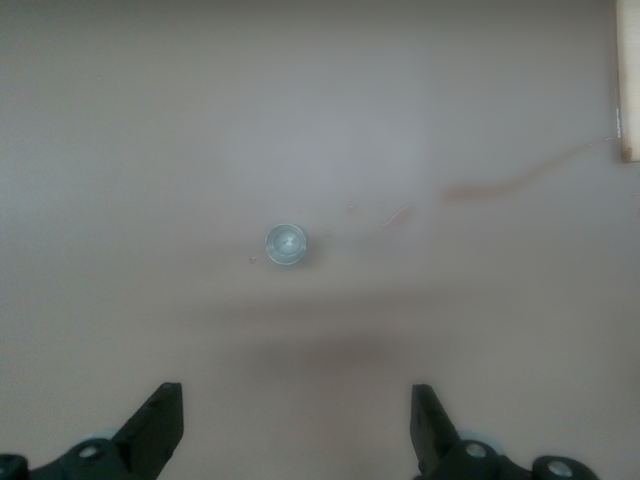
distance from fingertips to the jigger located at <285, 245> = 39.4 cm.
